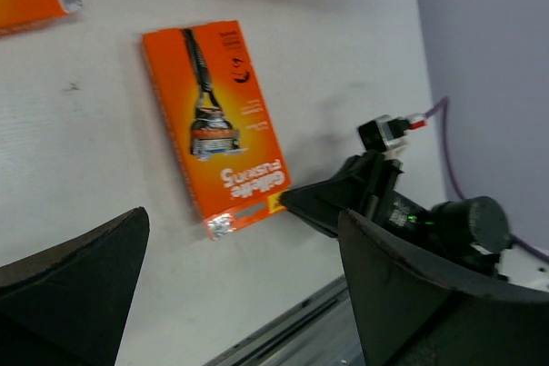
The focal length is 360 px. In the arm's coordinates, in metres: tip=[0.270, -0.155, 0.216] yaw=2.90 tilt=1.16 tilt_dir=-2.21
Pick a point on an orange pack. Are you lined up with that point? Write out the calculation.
Orange pack: pixel (213, 103)
Where the gripper would land if lowered straight down: (89, 213)
Error right in the image ≈ 0.092 m
Error up in the image ≈ 0.106 m
Image right, in the arm's axes = (cos(yaw), sin(yaw)) = (cos(2.90), sin(2.90)) = (-0.971, 0.239)
Image up, in the arm's axes = (-sin(yaw), cos(yaw)) = (-0.239, -0.971)
Move = error right * image right + error up * image up = 0.092 * (-0.971, 0.239) + 0.106 * (-0.239, -0.971) = (-0.115, -0.081) m
Goal = tip + move = (0.270, -0.155) + (-0.115, -0.081) = (0.155, -0.236) m
Length of the move = sqrt((-0.115)^2 + (-0.081)^2) = 0.141 m
Lined up (within 0.02 m)? 0.141 >= 0.02, so no
